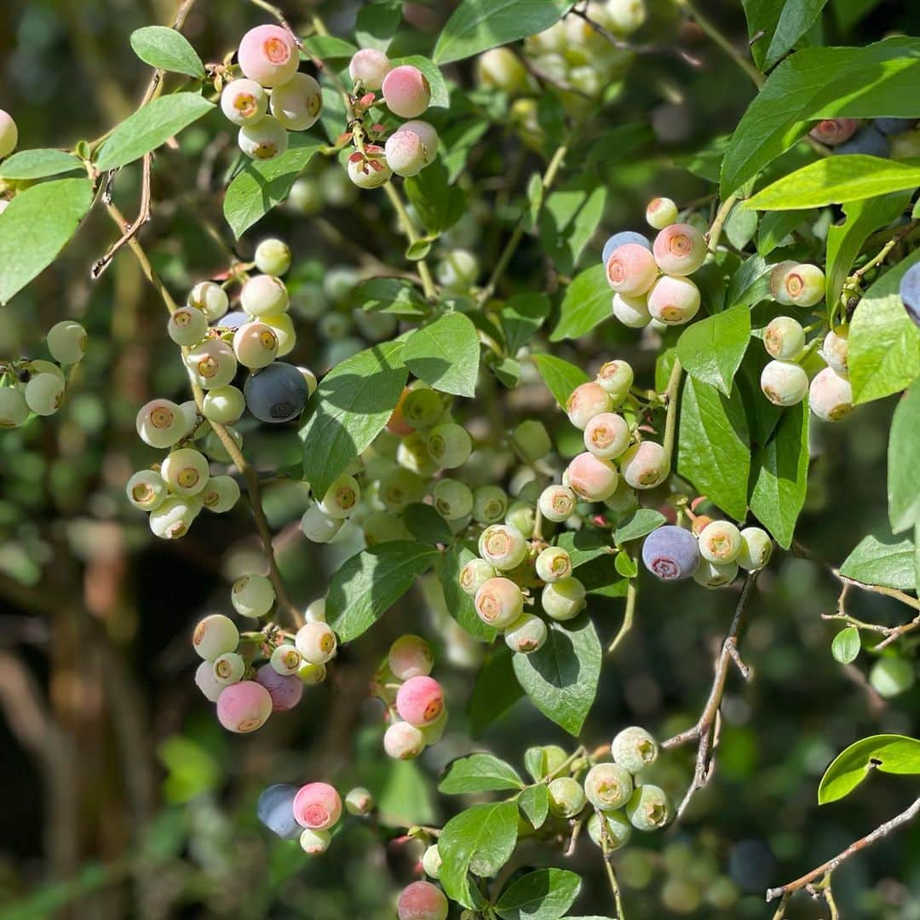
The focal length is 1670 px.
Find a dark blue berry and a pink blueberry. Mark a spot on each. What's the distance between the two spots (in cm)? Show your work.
Dark blue berry: at (276, 393), depth: about 34.4 cm
Pink blueberry: at (268, 55), depth: about 33.0 cm
Difference across the image: about 6.6 cm
Depth difference = 34.4 - 33.0 = 1.4 cm
Total distance = sqrt(difference across the image^2 + depth difference^2) = sqrt(6.6^2 + 1.4^2) = 6.7 cm
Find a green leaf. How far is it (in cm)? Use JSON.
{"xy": [349, 411], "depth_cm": 34.6}
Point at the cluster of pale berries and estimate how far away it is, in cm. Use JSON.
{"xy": [221, 397], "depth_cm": 35.0}
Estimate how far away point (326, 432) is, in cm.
34.5
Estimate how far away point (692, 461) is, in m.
0.34
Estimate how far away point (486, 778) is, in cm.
37.5
